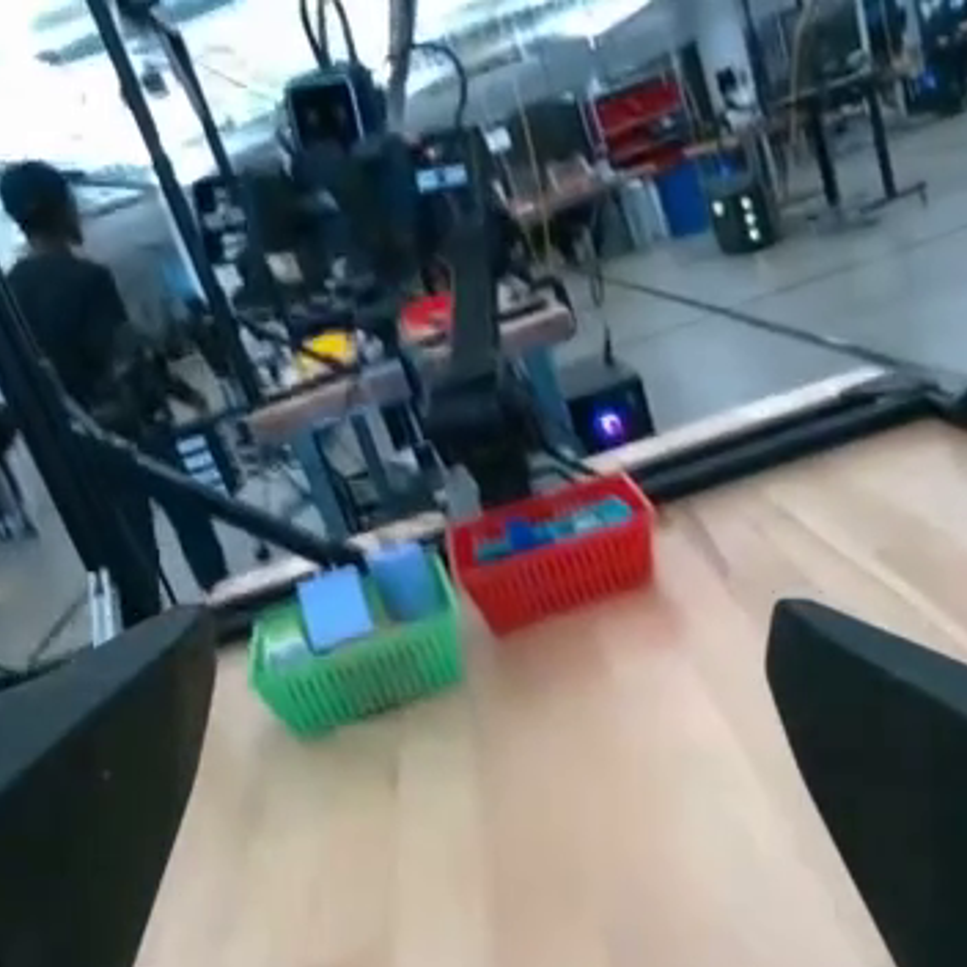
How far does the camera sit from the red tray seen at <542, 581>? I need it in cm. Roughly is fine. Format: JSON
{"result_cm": 65}
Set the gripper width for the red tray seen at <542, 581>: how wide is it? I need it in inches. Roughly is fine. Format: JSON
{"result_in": 6}
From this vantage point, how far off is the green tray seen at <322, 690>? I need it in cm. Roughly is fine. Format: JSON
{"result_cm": 61}
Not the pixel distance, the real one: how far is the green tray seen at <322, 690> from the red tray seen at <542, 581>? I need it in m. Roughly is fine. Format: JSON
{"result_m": 0.18}
